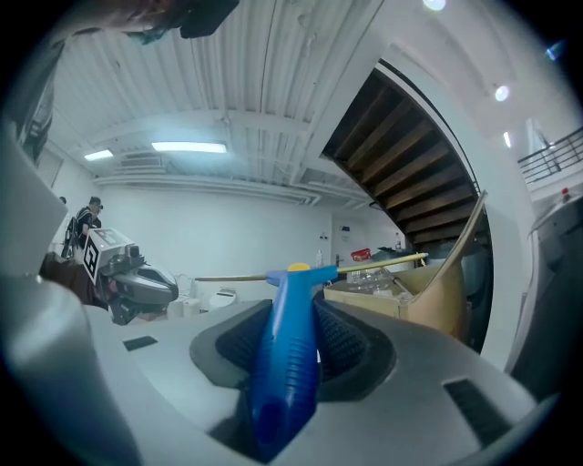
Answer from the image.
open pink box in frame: No.
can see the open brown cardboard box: Yes.
